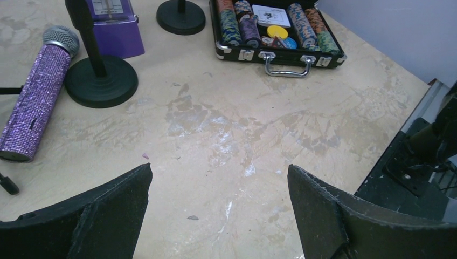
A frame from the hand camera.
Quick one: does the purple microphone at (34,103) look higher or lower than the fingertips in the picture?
higher
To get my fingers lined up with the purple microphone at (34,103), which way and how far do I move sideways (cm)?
25.8 centimeters left
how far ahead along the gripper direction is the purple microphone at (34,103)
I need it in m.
0.154 meters
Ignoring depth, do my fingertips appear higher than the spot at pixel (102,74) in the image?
no
